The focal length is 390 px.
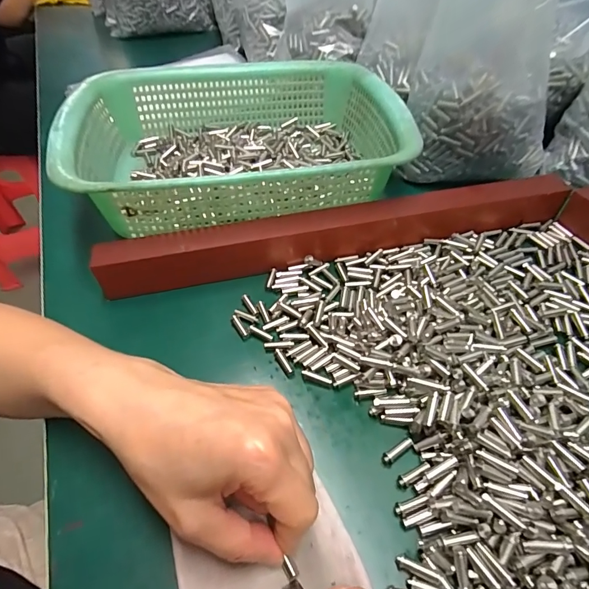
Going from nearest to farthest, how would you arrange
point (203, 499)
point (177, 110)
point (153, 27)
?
point (203, 499) → point (177, 110) → point (153, 27)

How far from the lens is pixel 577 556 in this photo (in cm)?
18.2

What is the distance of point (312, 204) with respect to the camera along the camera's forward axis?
0.33 metres

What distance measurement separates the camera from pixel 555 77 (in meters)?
0.38

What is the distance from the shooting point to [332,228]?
31.0 centimetres

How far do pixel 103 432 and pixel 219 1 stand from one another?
2.340ft

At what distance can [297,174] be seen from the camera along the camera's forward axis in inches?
11.54

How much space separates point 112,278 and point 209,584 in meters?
0.21

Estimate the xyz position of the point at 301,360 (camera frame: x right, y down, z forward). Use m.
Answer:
(0.005, 0.045, 0.267)

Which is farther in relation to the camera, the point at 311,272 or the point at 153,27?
the point at 153,27

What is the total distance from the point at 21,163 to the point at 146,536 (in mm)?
1241

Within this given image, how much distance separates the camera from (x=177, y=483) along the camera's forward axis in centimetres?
16.6

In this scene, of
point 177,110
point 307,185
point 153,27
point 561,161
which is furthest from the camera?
point 153,27

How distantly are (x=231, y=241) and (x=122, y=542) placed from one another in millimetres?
201

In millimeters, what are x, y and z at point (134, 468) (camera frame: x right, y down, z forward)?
(-71, 78, 173)

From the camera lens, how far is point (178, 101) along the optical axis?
17.14 inches

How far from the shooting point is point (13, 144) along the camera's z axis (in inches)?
40.90

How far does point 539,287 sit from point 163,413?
0.947ft

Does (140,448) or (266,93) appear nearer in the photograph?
(140,448)

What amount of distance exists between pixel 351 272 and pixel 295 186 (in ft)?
0.27

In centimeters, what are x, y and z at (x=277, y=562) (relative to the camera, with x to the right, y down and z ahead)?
(-0.8, 13.0, 18.5)

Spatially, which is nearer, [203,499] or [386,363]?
[203,499]

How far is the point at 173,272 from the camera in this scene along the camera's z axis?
0.997 ft
